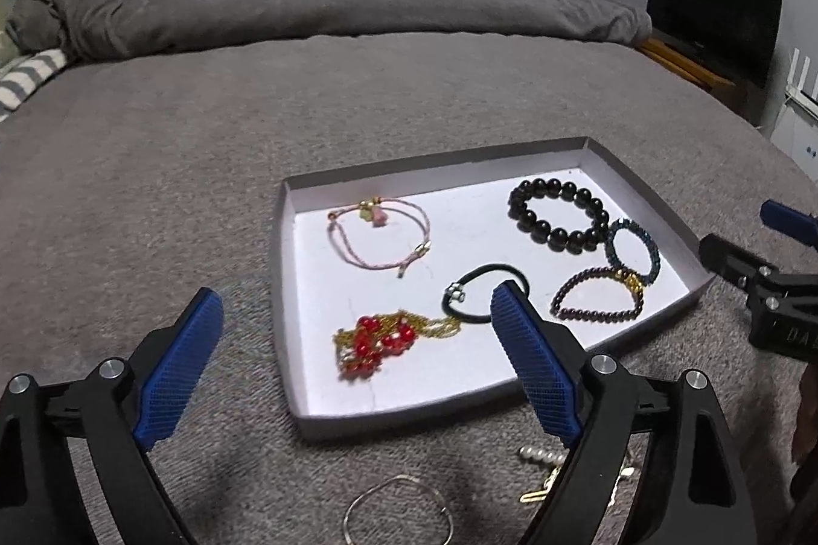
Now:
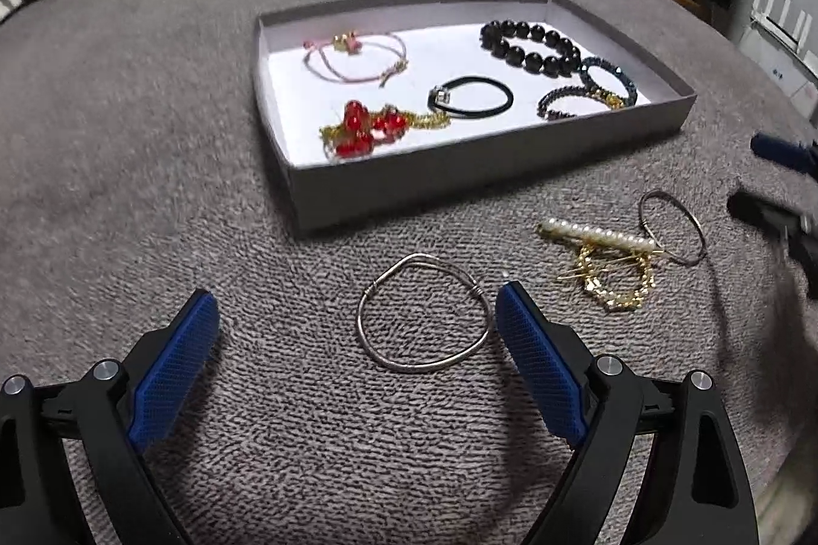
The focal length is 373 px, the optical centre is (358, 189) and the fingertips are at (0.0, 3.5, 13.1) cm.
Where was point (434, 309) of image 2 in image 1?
[407, 521]
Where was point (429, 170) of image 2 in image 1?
[423, 413]
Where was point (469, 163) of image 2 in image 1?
[461, 405]
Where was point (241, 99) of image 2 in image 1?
[263, 271]
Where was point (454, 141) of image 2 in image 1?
[448, 396]
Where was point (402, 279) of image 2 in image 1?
[386, 493]
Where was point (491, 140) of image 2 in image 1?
[483, 392]
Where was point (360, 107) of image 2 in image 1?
[371, 323]
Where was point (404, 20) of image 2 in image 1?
[433, 180]
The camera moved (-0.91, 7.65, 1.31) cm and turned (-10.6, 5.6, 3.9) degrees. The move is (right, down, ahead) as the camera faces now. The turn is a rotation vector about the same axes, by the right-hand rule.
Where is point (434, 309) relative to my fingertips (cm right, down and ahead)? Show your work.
In image 1: (407, 521)
Lens distortion: too large to triangulate
Estimated depth: about 12.7 cm
Right of the camera: about 2.7 cm
Down from the camera: about 4.3 cm
From the fingertips = (right, down, depth) - fingertips = (2.7, 4.3, 12.7) - (0.0, 3.5, 13.1) = (2.7, 0.8, -0.4) cm
Between the fingers? maybe
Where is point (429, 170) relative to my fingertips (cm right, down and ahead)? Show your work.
In image 1: (423, 413)
Lens distortion: too large to triangulate
Estimated depth: about 14.7 cm
Right of the camera = (x - centre x) * depth / focal length = (429 - 358) * 14.7 / 373 = 2.8 cm
Down from the camera = (y - centre y) * depth / focal length = (170 - 189) * 14.7 / 373 = -0.7 cm
From the fingertips = (right, down, depth) - fingertips = (2.8, -0.7, 14.7) - (0.0, 3.5, 13.1) = (2.8, -4.2, 1.6) cm
Between the fingers? no
